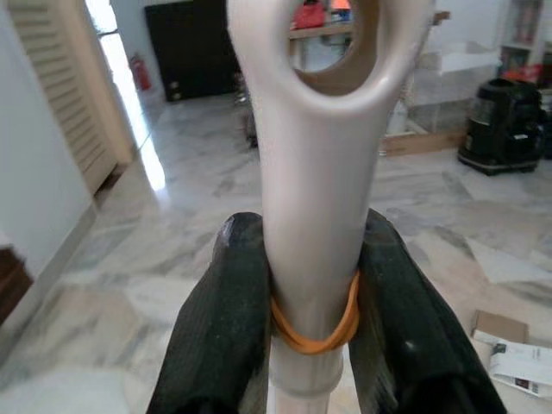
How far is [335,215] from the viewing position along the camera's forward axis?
63mm

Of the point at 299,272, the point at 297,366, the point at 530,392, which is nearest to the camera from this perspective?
the point at 299,272

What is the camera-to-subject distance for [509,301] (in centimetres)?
101.8

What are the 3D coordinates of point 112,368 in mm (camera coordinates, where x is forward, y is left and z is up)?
(958, 458, -446)

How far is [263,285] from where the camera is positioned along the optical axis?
0.066 meters

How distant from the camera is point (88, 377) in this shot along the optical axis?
3.090 feet

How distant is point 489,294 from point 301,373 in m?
1.160

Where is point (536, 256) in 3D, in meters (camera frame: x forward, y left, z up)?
(1.160, -0.853, -0.167)

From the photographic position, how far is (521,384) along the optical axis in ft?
2.723

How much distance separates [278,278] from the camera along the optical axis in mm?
72

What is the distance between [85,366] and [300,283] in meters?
1.139

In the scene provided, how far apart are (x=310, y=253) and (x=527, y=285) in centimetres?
125.9

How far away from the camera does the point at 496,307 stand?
100.5cm

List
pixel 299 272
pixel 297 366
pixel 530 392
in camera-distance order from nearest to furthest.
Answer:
1. pixel 299 272
2. pixel 297 366
3. pixel 530 392

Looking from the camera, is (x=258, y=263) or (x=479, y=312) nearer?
(x=258, y=263)

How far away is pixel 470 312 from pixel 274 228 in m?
1.123

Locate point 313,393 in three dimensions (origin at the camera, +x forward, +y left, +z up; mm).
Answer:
(101, -10, -54)

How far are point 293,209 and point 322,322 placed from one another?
0.028 metres

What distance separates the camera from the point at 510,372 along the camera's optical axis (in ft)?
2.792

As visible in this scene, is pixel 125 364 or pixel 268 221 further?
pixel 125 364

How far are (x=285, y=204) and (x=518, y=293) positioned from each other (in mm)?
1232

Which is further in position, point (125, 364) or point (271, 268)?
point (125, 364)

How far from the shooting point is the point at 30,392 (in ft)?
3.023
